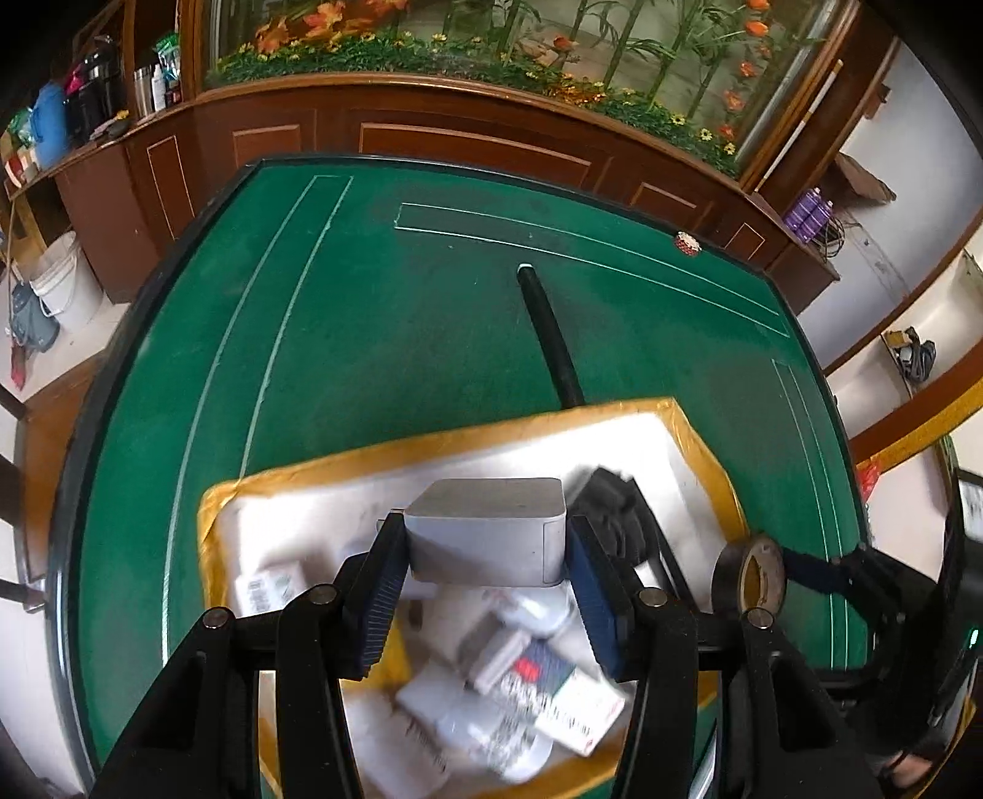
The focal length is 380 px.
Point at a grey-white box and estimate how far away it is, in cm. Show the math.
Location: (488, 541)
Endpoints: (407, 532), (565, 532)
Size in the image = 565 - 407 = 158 px
Real size ≈ 4.7 cm
Distance = focal length × real size / size in the image = 380 × 4.7 / 158 = 11.3 cm
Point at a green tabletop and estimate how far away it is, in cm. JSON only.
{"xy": [381, 320], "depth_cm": 25.9}
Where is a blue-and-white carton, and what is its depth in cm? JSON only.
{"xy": [553, 695], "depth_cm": 14.2}
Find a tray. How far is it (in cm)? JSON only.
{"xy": [430, 444], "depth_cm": 18.2}
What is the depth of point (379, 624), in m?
0.08
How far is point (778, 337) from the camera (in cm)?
41.5
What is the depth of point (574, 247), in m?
0.36
